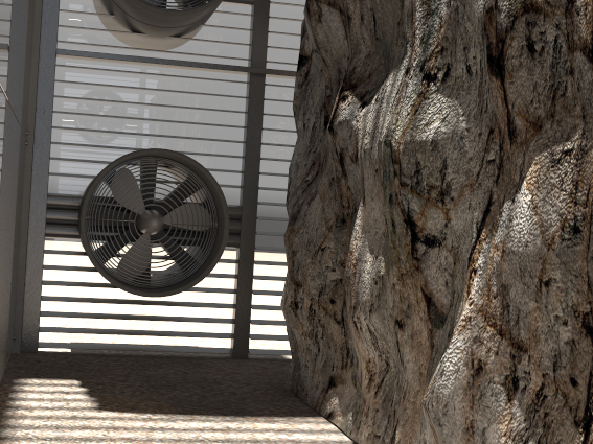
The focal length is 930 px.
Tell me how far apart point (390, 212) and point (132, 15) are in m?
5.19

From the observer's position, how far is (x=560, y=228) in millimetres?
4608

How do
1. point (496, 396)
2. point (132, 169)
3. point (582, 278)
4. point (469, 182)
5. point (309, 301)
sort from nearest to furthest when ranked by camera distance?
point (582, 278), point (496, 396), point (469, 182), point (309, 301), point (132, 169)

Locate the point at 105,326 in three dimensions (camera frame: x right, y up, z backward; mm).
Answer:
(-2339, -1278, -11243)

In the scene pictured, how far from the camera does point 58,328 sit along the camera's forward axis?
11.0 meters

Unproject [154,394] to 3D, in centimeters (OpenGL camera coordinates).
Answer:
(-137, -166, -886)

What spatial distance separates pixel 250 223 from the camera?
11.5m

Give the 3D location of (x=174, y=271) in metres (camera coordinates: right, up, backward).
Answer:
(-1.37, -0.55, -10.30)

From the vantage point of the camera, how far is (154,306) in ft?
37.4

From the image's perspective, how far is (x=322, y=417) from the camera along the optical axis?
8346 millimetres

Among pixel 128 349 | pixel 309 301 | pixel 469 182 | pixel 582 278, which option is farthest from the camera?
pixel 128 349

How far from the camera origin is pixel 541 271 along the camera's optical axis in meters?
4.71

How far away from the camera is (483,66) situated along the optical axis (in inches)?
218

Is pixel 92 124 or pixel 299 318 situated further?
pixel 92 124

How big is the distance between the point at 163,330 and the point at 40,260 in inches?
68.3

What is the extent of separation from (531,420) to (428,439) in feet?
4.14

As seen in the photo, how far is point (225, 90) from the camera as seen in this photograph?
11576 mm

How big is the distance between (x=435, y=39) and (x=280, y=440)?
10.9ft

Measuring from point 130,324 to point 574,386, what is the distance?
756 centimetres

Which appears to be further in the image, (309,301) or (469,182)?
(309,301)

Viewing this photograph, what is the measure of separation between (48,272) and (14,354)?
3.51ft

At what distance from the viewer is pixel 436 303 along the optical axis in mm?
6082
